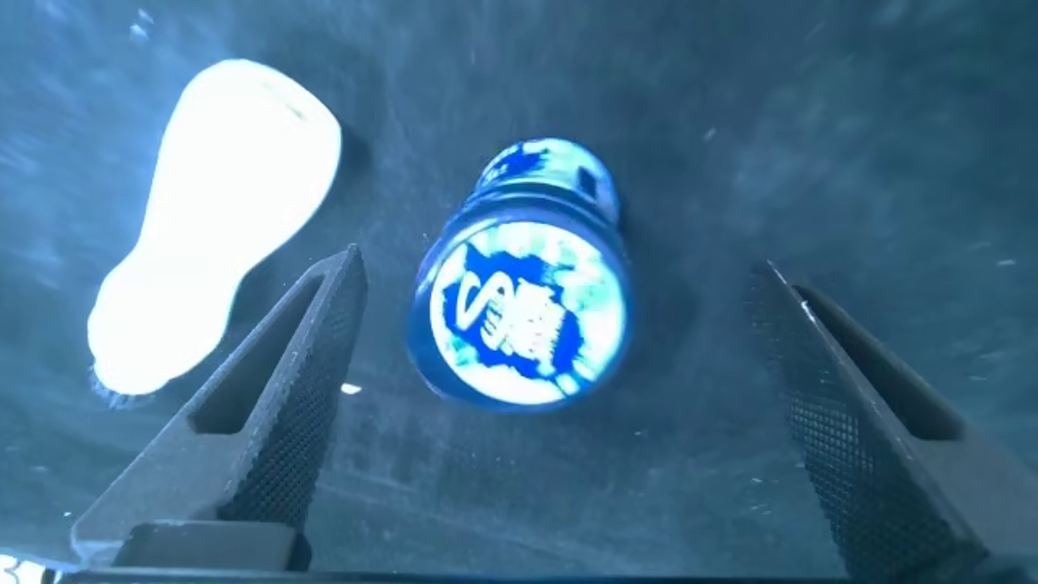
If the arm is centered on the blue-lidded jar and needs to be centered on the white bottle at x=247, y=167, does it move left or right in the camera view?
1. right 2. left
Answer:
2
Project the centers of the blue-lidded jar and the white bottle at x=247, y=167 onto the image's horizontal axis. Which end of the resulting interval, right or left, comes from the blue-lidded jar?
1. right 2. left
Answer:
1
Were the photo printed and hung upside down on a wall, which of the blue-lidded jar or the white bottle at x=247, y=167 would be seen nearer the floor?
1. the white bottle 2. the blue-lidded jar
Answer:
1
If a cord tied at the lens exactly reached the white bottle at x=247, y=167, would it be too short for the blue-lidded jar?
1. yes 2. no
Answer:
2
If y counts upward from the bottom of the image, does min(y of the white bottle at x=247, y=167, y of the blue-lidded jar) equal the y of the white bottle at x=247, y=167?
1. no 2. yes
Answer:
1
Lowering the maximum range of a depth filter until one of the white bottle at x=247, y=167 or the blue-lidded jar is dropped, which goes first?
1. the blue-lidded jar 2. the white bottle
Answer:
2
